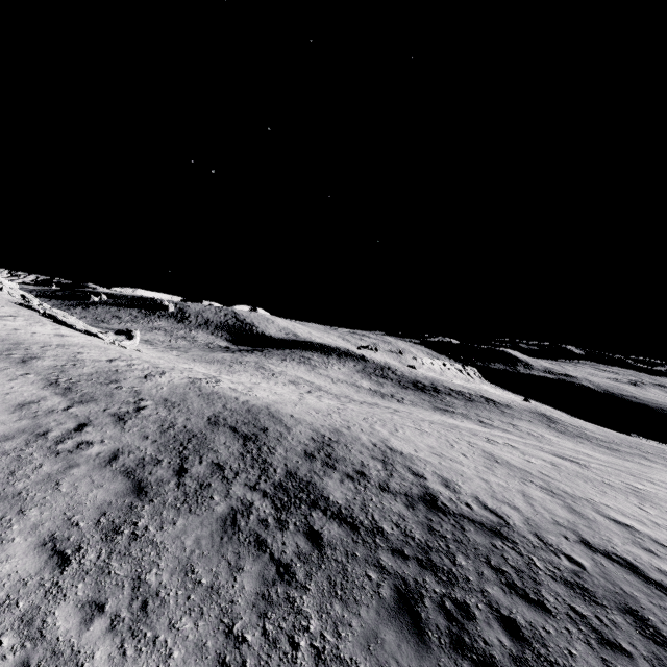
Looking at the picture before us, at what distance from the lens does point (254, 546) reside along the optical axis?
7109 mm

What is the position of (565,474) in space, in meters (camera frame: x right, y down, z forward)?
(10.73, 6.54, 15.44)

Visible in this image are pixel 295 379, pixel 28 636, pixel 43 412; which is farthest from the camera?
pixel 295 379

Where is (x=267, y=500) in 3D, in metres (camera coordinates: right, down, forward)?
(-1.72, 4.35, 8.68)

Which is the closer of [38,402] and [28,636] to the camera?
[28,636]

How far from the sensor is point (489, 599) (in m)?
6.78

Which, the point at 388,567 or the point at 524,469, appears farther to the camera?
the point at 524,469

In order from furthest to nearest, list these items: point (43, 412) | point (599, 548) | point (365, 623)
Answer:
1. point (43, 412)
2. point (599, 548)
3. point (365, 623)

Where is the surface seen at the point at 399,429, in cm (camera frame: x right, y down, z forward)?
(352, 513, 1775)

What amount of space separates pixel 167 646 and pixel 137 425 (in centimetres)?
759

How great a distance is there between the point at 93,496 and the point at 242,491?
3.33 metres

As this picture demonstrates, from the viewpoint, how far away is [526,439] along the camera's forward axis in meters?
37.0

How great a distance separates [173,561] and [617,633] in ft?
28.6

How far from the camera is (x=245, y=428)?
1272 centimetres

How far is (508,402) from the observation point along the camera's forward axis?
6353cm

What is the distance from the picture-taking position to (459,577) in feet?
23.7

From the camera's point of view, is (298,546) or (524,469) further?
(524,469)

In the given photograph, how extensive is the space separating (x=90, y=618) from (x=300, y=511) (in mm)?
4479

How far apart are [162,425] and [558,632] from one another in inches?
461

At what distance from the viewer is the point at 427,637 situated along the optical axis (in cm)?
582

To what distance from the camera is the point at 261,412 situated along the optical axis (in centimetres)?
1486

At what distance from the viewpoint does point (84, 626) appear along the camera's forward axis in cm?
495

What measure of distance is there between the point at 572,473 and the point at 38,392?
2260cm
